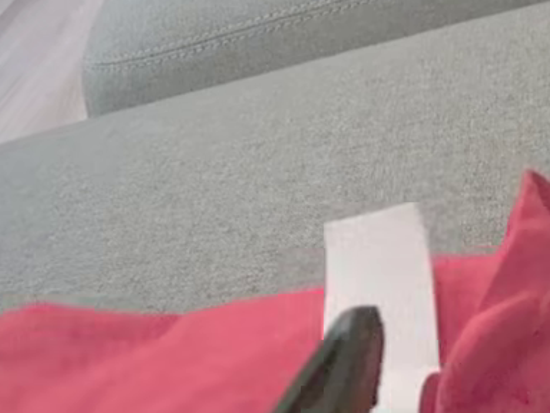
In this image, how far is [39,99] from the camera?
1494mm

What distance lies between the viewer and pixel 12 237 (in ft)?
1.02

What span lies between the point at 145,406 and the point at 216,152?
13.4 centimetres

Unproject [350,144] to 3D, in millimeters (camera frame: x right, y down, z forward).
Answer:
(26, -22, 254)

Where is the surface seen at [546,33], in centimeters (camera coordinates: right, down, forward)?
(10.2, -6.8, 26.3)

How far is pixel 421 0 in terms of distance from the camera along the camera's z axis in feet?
1.44

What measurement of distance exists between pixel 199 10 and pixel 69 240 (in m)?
0.27

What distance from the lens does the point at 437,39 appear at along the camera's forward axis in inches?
11.78

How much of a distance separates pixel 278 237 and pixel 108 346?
0.06m

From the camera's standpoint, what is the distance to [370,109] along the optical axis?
26.8cm

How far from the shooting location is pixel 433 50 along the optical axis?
0.954 feet

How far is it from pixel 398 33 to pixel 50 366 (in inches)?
12.41

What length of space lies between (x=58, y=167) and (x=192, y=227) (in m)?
0.12

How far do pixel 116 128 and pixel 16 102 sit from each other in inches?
49.37

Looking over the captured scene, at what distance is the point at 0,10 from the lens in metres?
2.04

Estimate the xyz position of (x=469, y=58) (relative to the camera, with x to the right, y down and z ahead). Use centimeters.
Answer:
(7.3, -5.8, 27.2)

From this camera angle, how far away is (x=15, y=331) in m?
0.22

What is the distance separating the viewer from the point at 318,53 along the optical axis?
0.48m
